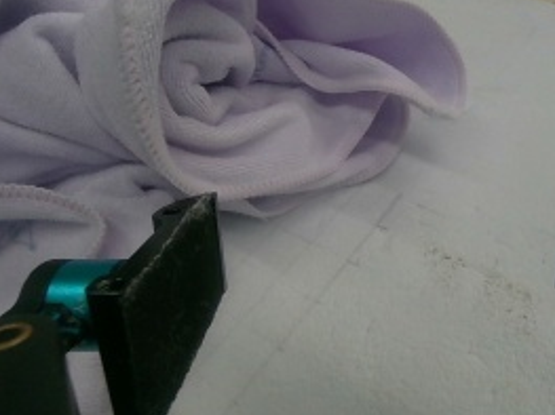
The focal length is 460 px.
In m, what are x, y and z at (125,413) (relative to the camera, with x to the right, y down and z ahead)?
(-0.022, 0.031, 0.072)

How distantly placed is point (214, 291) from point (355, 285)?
0.099 metres

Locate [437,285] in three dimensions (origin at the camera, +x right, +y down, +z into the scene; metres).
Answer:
(0.065, 0.032, 0.178)

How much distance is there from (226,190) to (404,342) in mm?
94

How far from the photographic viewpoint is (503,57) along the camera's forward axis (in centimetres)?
29.2

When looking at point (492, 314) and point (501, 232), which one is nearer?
point (492, 314)

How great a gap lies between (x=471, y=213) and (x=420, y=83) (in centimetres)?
7.7

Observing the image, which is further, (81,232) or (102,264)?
(81,232)

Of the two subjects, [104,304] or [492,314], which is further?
[492,314]

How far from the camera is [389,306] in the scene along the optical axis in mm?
176

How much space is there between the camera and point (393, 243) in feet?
0.648

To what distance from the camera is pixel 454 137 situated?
0.241m

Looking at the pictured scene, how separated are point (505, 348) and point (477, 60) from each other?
213mm

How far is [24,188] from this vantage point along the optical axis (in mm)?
183

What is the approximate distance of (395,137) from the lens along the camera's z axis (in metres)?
0.236

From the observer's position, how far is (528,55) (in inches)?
11.44

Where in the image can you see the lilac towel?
(159, 85)

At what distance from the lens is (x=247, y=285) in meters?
0.194
